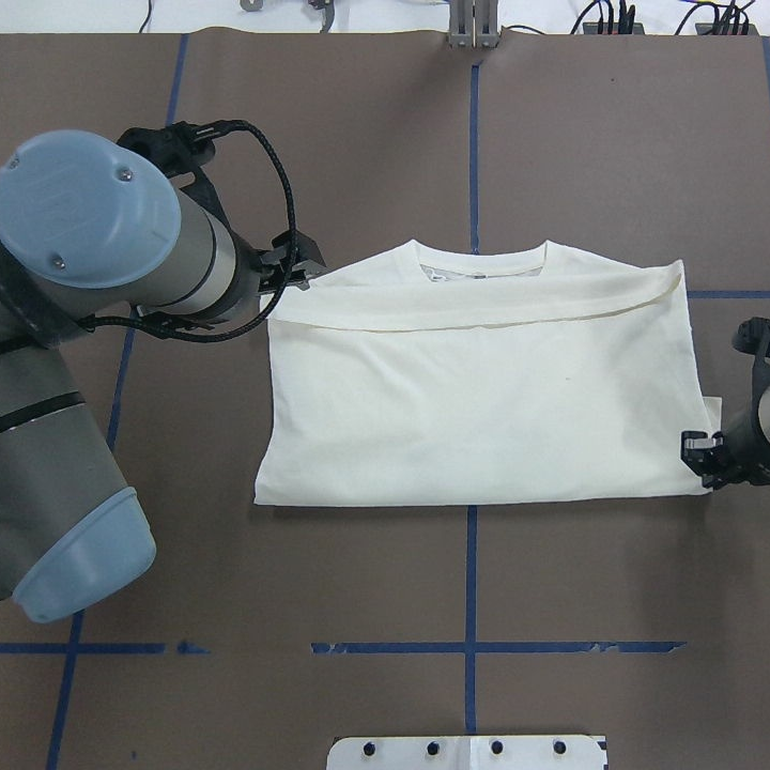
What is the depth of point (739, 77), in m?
1.021
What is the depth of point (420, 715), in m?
0.735
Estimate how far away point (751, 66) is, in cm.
102.5
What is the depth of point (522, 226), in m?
0.936
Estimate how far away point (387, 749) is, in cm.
70.9
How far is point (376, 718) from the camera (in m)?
0.733
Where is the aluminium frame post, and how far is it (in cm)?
(474, 24), 99.2 cm
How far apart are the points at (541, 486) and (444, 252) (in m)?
0.314
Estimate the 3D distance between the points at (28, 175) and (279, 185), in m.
0.610
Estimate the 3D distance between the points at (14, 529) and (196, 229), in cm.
18.9
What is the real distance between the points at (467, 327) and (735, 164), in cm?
42.3
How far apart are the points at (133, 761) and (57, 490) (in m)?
0.454
